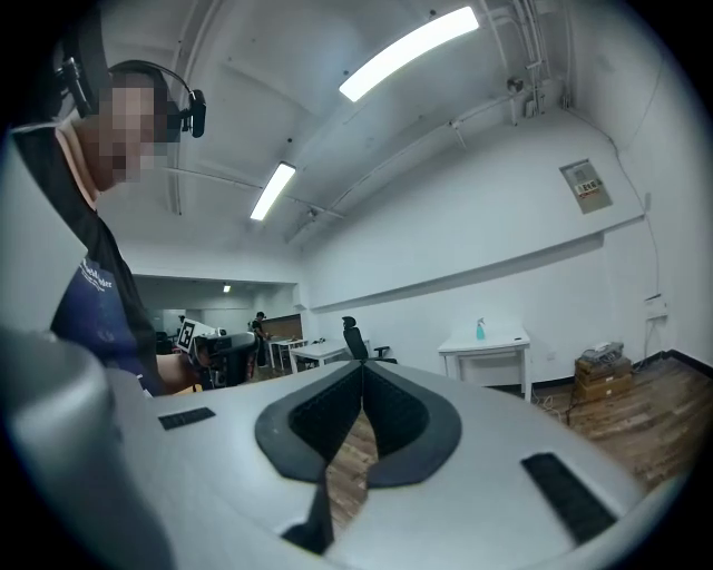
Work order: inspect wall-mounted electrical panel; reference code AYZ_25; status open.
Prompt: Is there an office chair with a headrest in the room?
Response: Yes, there is.

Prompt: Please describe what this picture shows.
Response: The picture is a fisheye view of a white-walled room with white tables, a black chair and a wood-patterned floor, with a person wearing a headset on the left and dark gripper jaws in the foreground.

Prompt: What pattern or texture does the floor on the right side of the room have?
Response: The floor has a brown wood-grain plank pattern.

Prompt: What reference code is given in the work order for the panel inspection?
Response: AYZ_25

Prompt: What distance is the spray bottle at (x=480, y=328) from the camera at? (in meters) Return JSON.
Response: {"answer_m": 1.42}

